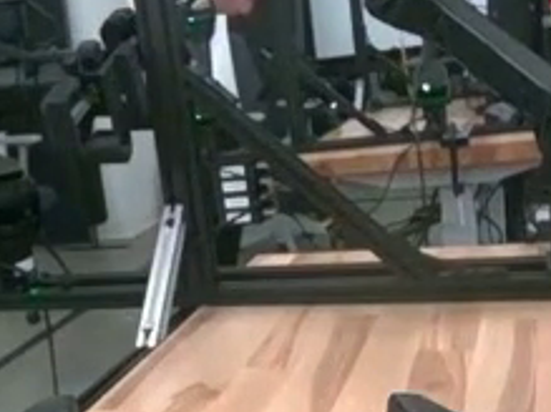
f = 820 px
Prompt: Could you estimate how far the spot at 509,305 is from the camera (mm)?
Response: 742

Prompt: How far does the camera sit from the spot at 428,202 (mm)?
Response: 2082

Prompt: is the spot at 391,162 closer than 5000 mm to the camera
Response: yes

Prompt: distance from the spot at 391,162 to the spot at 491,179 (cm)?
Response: 23.3

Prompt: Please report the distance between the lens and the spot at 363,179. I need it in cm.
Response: 207.0

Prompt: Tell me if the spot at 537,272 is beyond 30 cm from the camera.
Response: yes

